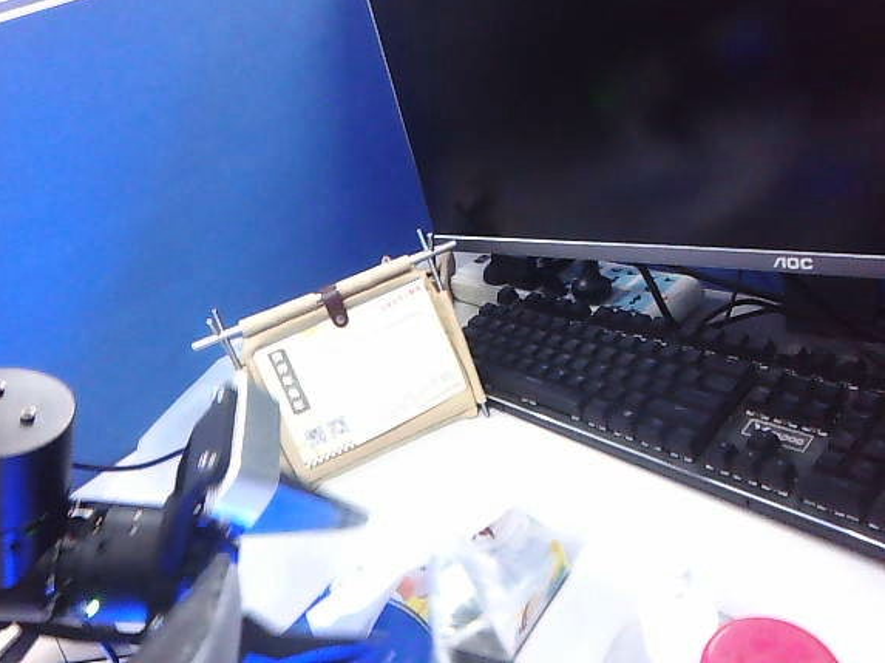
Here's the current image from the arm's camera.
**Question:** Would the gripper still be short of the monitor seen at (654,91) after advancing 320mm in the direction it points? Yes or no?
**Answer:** yes

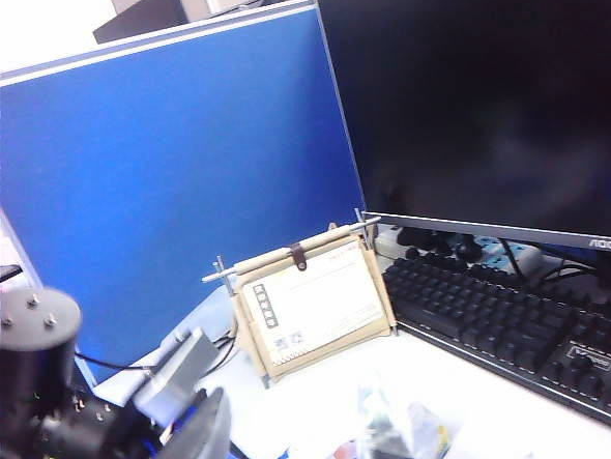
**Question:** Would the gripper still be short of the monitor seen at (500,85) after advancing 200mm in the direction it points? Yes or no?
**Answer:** yes

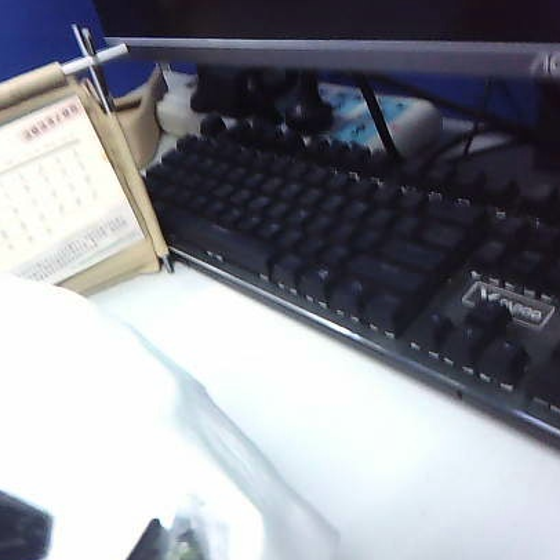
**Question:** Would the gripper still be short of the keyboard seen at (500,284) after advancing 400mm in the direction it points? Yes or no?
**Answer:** no

